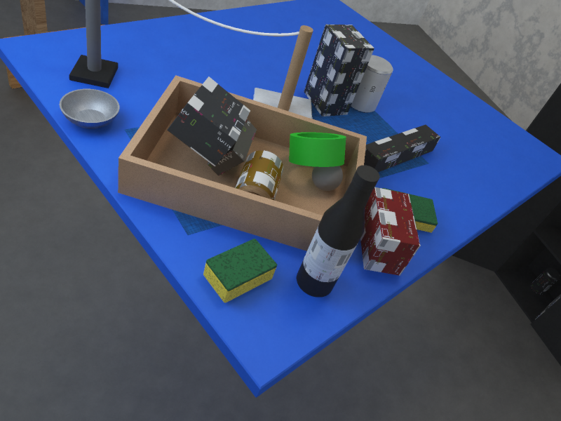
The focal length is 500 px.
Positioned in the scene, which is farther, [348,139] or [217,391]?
[217,391]

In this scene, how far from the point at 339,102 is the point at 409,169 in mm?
211

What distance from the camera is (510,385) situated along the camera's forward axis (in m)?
1.87

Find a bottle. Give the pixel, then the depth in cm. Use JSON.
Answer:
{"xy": [336, 236], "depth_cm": 66.1}

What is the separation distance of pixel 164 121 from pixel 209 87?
0.11 meters

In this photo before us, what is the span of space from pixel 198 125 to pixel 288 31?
2.231 ft

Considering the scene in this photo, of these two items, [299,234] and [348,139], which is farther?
[348,139]

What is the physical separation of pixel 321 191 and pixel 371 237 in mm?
154

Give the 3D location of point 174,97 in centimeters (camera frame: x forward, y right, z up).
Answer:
(93.1, -19.7, 21.0)

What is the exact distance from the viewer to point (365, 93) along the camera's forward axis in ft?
3.65

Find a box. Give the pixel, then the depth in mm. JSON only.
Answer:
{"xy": [210, 121], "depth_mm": 775}

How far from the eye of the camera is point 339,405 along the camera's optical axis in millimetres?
1653

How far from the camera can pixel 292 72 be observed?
98.3 centimetres

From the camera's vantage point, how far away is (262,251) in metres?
0.75

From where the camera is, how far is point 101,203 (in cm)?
199.6

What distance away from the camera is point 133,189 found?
0.79 meters

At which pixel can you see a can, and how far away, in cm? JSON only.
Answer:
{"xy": [372, 85], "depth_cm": 109.4}

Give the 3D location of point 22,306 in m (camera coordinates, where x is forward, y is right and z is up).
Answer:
(1.623, -0.840, -0.314)

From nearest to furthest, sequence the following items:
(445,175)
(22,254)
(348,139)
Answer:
1. (348,139)
2. (445,175)
3. (22,254)

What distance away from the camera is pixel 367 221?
33.39 inches
